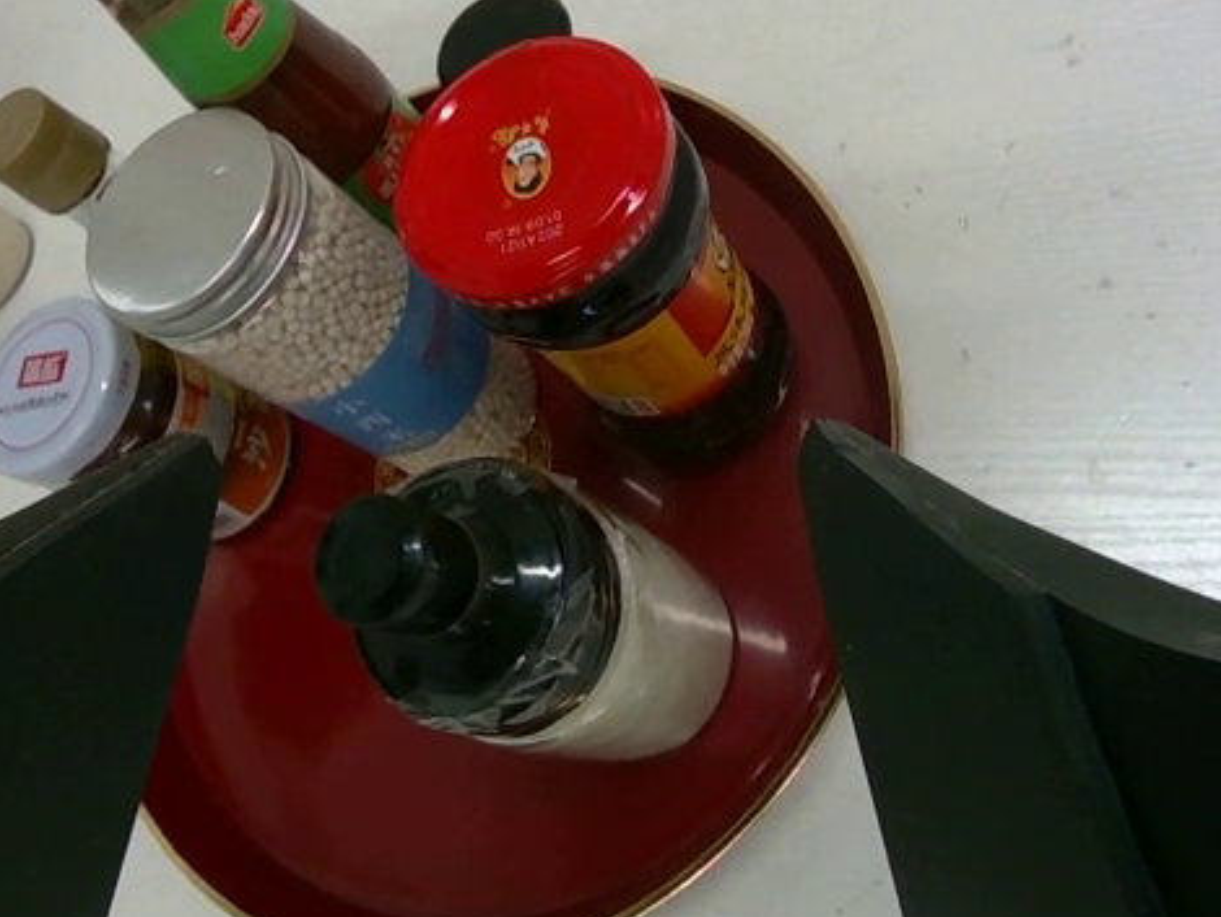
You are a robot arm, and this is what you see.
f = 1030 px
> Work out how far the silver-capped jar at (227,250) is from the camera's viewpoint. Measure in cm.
23.1 cm from the camera.
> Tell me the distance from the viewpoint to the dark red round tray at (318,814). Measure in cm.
32.9 cm from the camera.
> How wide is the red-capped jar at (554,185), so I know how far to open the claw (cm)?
roughly 5.7 cm
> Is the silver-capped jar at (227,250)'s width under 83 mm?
yes
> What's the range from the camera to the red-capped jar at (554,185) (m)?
I'd estimate 0.217 m.
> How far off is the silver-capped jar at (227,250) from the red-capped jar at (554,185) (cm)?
Straight line: 7.6 cm.
